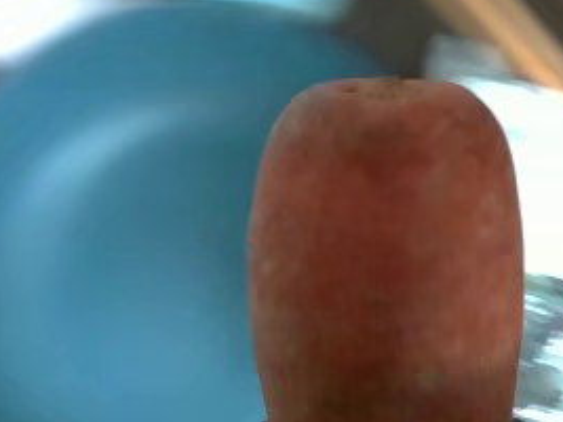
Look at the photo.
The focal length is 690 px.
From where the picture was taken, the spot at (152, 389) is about 28 cm away.
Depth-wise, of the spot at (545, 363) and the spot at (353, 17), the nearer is the spot at (545, 363).
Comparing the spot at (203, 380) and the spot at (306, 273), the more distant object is the spot at (203, 380).
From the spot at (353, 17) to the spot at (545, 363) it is 16 cm.
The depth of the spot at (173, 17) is 27 cm.
